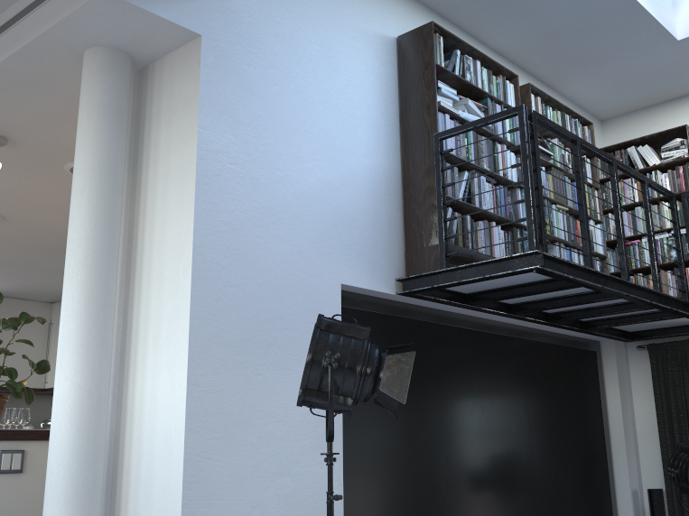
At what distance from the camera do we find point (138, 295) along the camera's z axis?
3.89 metres

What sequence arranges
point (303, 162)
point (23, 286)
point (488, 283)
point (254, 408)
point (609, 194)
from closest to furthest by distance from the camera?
point (254, 408), point (303, 162), point (488, 283), point (609, 194), point (23, 286)

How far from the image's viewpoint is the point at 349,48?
15.6 feet

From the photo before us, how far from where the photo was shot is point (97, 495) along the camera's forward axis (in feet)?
11.8

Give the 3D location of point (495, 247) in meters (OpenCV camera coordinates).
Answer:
(0.96, -0.07, 5.07)

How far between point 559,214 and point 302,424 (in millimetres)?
2808

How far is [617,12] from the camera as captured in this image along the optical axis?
5.55 metres

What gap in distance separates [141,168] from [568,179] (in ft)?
11.0

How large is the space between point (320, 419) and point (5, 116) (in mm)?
2635

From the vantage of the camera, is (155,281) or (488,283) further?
(488,283)

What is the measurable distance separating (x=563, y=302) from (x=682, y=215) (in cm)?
199

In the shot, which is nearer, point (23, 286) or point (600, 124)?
point (600, 124)

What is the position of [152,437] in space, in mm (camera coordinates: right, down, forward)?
(-843, 790, 3610)

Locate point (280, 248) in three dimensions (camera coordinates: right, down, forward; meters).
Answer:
(-0.32, -0.05, 4.05)

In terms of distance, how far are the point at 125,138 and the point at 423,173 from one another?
1743 millimetres

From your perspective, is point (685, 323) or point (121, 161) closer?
point (121, 161)

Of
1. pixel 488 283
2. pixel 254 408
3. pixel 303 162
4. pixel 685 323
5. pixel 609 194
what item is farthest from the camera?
pixel 609 194

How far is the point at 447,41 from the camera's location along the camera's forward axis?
17.0 feet

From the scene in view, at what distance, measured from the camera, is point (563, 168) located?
599 cm

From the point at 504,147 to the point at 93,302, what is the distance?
2933 millimetres

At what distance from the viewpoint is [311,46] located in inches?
177

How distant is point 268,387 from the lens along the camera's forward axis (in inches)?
151

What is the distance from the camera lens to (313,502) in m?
3.93
